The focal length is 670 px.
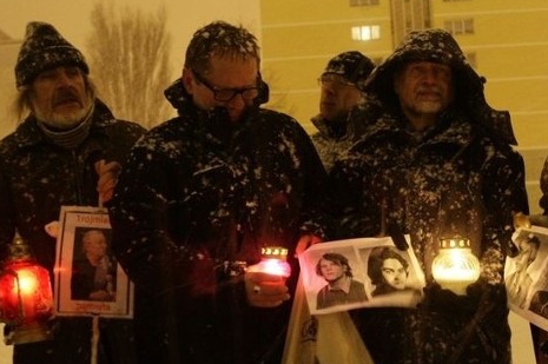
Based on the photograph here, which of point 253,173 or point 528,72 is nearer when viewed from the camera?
point 253,173

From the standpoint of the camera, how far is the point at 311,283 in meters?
2.82

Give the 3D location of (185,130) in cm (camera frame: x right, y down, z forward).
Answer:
(-39, -23, 296)

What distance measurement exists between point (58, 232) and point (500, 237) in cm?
199

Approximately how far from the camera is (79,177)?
324cm

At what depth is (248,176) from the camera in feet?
9.53

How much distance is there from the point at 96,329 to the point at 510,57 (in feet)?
122

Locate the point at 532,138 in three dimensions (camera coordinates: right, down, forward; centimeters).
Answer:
(1374, -229, 3600)

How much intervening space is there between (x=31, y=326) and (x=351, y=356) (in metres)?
1.41

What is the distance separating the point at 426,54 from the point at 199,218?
4.10 ft

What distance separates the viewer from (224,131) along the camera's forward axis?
296 centimetres

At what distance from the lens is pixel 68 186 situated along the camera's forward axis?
3.21 meters

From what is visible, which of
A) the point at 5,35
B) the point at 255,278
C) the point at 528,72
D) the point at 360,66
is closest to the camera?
the point at 255,278

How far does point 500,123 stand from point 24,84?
2.30 m

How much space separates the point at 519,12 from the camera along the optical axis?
1459 inches

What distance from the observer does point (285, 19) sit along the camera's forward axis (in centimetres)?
3718

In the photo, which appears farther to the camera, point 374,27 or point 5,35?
point 5,35

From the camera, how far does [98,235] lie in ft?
10.2

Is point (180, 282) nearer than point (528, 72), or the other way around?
point (180, 282)

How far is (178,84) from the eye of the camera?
3.05m

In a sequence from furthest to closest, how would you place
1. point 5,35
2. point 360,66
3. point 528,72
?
point 5,35 → point 528,72 → point 360,66

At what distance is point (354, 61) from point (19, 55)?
7.33ft

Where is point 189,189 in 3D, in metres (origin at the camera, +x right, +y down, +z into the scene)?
(-0.37, 0.03, 2.88)
